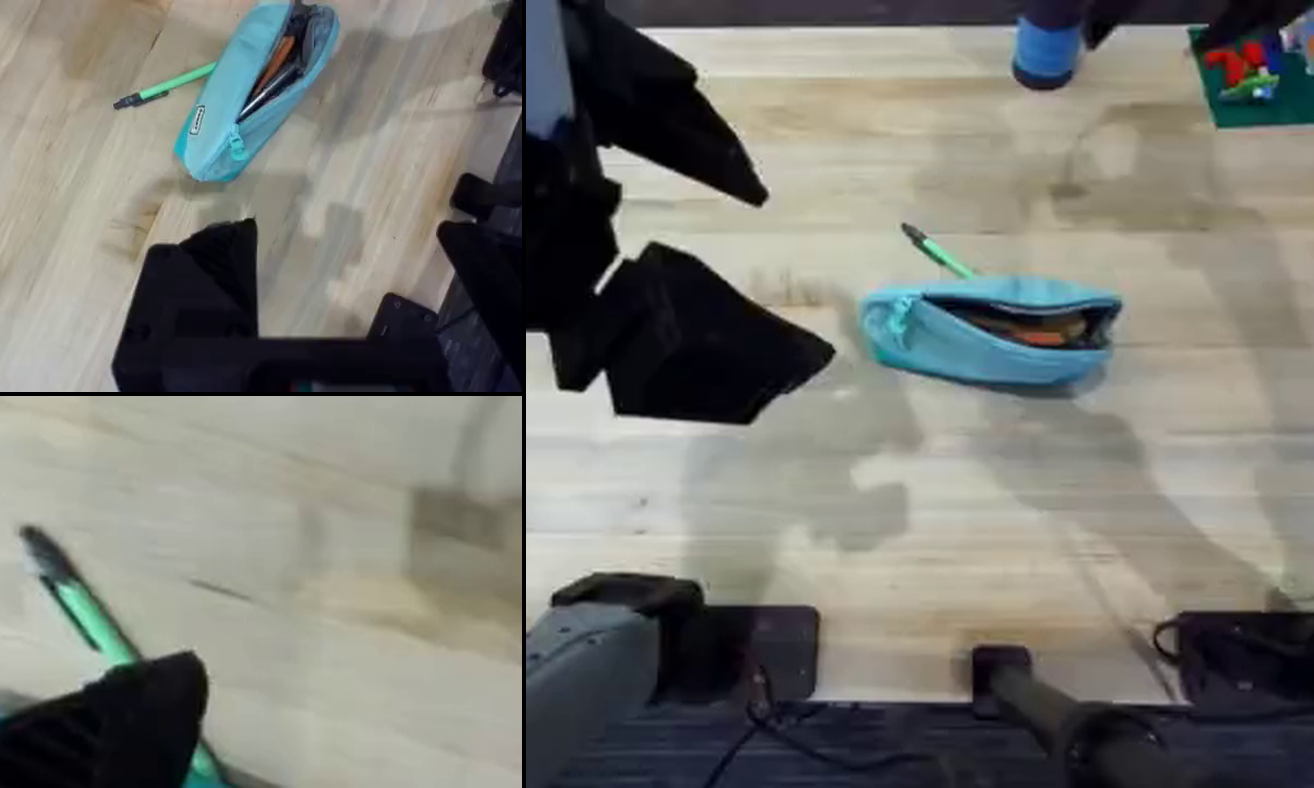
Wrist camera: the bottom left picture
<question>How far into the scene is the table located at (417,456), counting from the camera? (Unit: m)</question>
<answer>0.369 m.</answer>
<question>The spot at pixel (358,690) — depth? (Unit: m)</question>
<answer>0.399 m.</answer>
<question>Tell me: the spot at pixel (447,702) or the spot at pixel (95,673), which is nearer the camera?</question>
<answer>The spot at pixel (447,702).</answer>
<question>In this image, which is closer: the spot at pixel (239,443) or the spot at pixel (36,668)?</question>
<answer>The spot at pixel (239,443).</answer>
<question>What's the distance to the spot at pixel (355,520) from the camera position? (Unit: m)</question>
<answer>0.385 m.</answer>
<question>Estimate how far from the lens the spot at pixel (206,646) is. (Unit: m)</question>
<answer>0.424 m.</answer>
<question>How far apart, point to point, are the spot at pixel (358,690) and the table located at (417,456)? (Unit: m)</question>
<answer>0.107 m.</answer>
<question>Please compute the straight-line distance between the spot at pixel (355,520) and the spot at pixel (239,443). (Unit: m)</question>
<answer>0.061 m.</answer>
